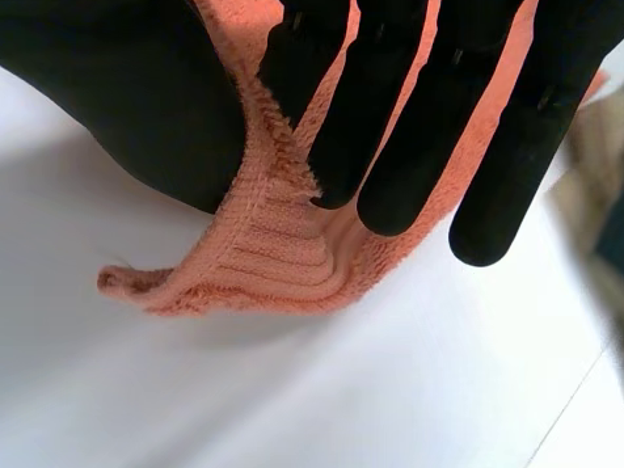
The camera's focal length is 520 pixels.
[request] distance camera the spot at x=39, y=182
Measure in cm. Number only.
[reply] 16.9
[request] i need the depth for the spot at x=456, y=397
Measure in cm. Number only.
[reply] 24.2
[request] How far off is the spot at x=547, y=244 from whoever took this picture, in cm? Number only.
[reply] 31.6
